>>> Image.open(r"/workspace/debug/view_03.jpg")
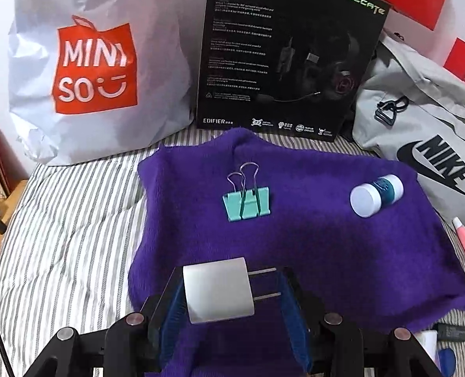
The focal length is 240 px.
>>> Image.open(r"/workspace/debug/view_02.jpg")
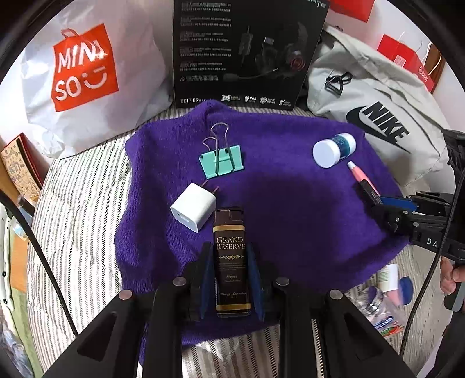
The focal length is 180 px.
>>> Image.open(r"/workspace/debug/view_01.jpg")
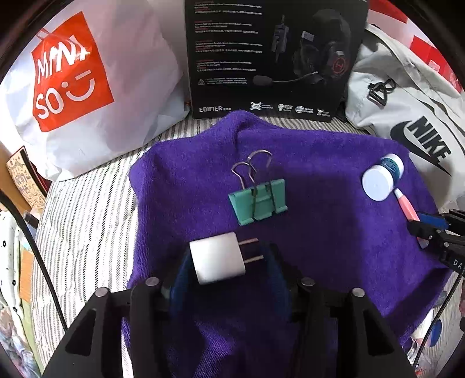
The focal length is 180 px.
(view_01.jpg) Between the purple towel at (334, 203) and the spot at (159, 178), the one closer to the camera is the spot at (159, 178).
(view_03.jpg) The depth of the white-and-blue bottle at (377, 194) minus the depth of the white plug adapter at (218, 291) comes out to 135 mm.
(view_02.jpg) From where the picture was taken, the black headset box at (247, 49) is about 177 mm away.
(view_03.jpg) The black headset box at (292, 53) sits 243 mm from the camera.
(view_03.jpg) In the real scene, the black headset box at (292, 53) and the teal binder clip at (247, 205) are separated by 183 mm, point to point.
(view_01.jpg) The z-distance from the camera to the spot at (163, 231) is 111 mm.
